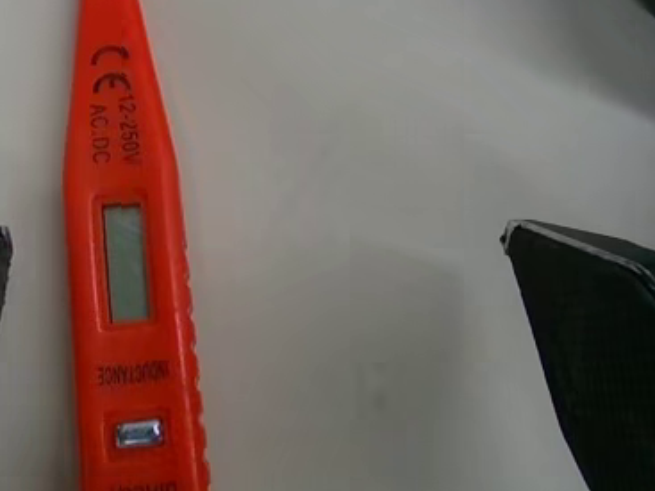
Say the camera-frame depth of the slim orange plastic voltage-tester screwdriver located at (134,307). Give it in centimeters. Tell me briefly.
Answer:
9.8 centimetres.
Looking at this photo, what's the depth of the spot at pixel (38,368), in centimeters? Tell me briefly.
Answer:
Approximately 9.5 centimetres.
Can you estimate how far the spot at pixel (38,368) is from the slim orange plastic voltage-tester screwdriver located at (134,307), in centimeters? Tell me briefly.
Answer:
I'd say 1.6 centimetres.
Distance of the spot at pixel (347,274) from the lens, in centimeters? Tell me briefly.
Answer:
It's about 10.9 centimetres away.
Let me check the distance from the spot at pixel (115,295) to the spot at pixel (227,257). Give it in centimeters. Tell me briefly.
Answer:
They're about 1.8 centimetres apart.
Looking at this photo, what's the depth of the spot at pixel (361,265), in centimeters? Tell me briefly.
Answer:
Estimated at 11.0 centimetres.
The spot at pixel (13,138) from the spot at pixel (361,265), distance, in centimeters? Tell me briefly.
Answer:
Around 5.7 centimetres, point to point.
